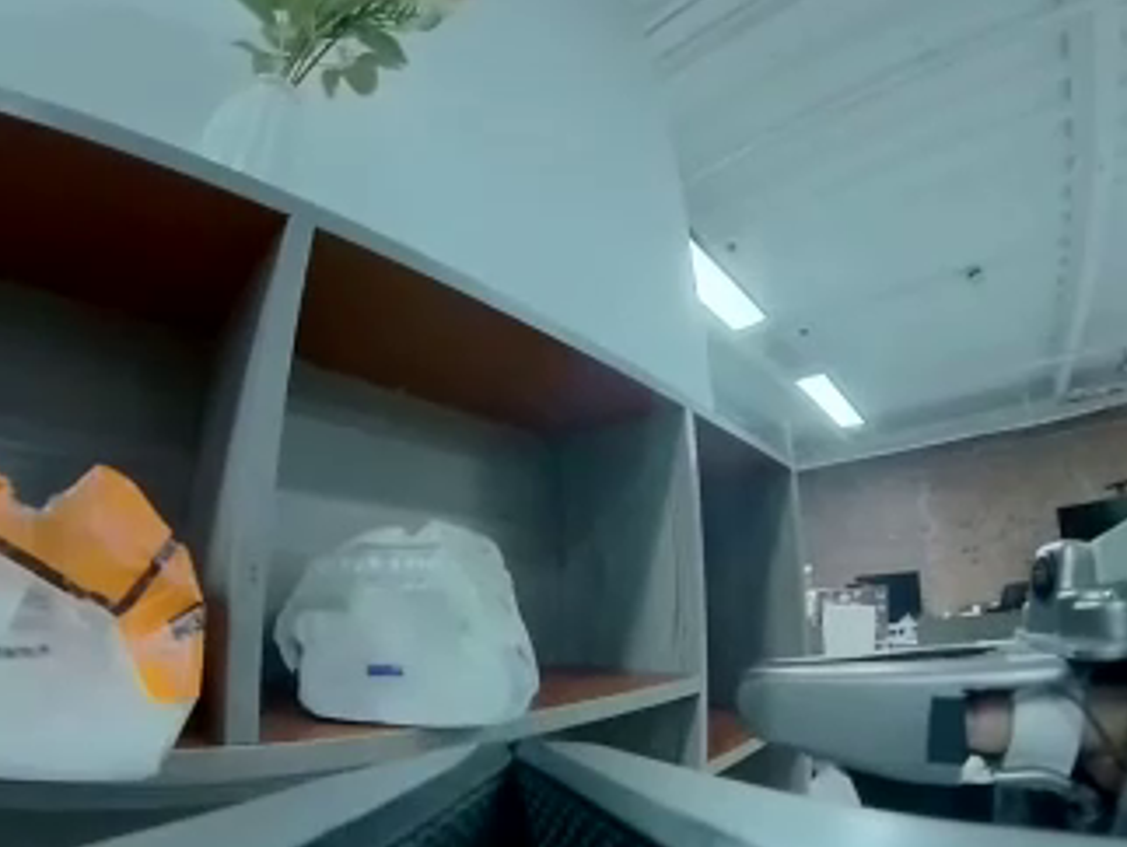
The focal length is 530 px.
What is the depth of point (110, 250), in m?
0.198
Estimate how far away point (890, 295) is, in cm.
256.3
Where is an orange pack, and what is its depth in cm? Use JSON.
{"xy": [19, 624], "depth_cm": 11.5}
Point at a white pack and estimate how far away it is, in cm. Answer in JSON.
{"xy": [404, 631], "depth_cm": 20.4}
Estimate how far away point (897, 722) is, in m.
0.121
